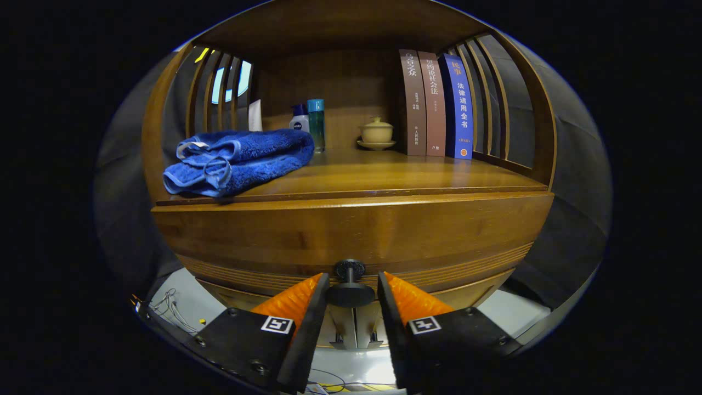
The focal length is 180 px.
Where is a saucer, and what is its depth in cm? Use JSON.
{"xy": [376, 146], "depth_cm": 34.7}
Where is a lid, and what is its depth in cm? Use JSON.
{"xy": [315, 103], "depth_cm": 30.7}
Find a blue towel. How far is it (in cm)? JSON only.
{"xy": [232, 159], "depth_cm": 13.6}
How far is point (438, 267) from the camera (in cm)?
14.0
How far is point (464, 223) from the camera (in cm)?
12.3
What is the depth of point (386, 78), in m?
0.347
